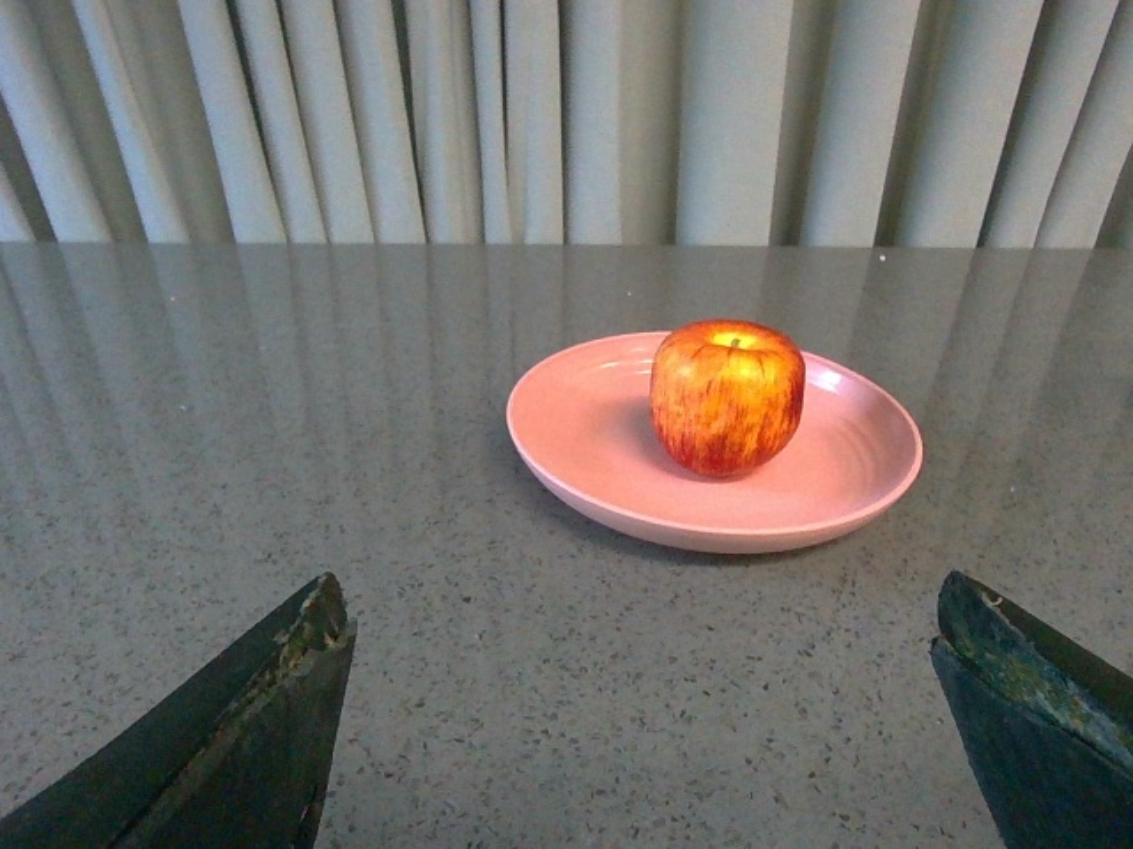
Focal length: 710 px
> How wide is the apple from the gripper's point of view?
0.066 metres
> From this vantage point, how far off is the apple?
0.292 metres
